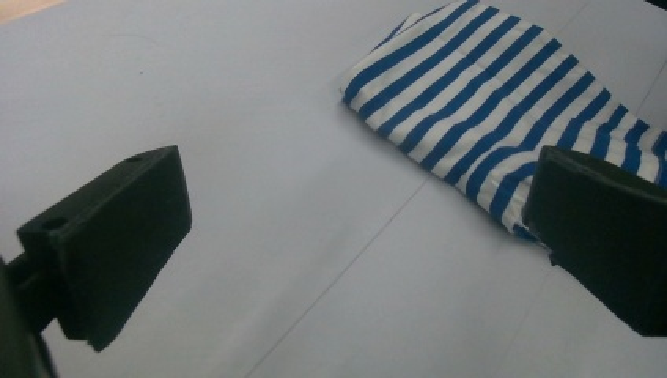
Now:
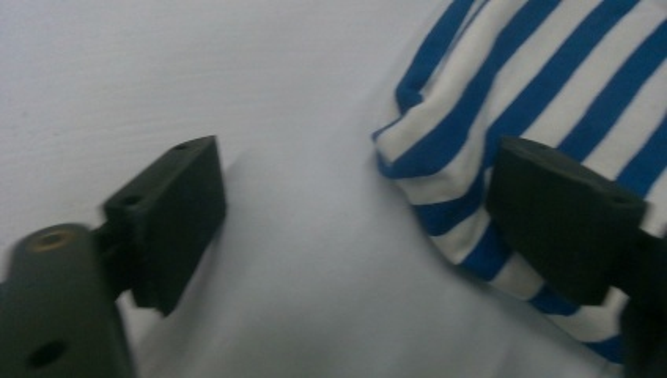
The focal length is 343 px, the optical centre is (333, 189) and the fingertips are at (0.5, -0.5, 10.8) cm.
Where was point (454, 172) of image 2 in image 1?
[366, 91]
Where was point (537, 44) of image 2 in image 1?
[412, 59]
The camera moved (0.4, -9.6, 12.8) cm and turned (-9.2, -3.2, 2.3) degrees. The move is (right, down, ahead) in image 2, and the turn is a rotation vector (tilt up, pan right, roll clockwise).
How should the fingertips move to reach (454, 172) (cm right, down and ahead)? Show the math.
In image 1: (366, 91)
Lens distortion: small
With the camera's turn undone = (366, 91) rotated by (9.2, 3.2, -2.3) degrees = (383, 25)
Parallax in y = 25 - 172 = -147 px
Pixels from centre = 25 - 189 = -164 px
Depth = (focal length * move down - pixels from centre * move ahead) / parallax = (343 * (-9.6) - (-164) * 12.8) / (-147) = (-3292.8 - (-2099.2)) / (-147) = -1193.6 / (-147) = 8.1 cm
Right of the camera = (x - centre x) * depth / focal length = (454 - 333) * 8.1 / 343 = 2.9 cm
Down from the camera = (y - centre y) * depth / focal length = (172 - 189) * 8.1 / 343 = -0.4 cm
From the fingertips = (right, down, depth) - fingertips = (2.9, -0.4, 8.1) - (0.5, -0.5, 10.8) = (2.4, 0.1, -2.7) cm
Is that point where the fingertips would close? maybe
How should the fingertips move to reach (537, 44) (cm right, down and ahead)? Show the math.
In image 1: (412, 59)
Lens distortion: small
With the camera's turn undone = (412, 59) rotated by (9.2, 3.2, -2.3) degrees = (433, -15)
Parallax in x = 433 - 537 = -104 px
Pixels from centre = 433 - 333 = 100 px
Depth = (focal length * move right - pixels from centre * move ahead) / parallax = (343 * 0.4 - 100 * 12.8) / (-104) = (137.2 - 1280) / (-104) = -1142.8 / (-104) = 11.0 cm
Right of the camera = (x - centre x) * depth / focal length = (537 - 333) * 11.0 / 343 = 6.5 cm
Down from the camera = (y - centre y) * depth / focal length = (44 - 189) * 11.0 / 343 = -4.7 cm
From the fingertips = (right, down, depth) - fingertips = (6.5, -4.7, 11.0) - (0.5, -0.5, 10.8) = (6.0, -4.2, 0.2) cm
Is that point where the fingertips would close? no
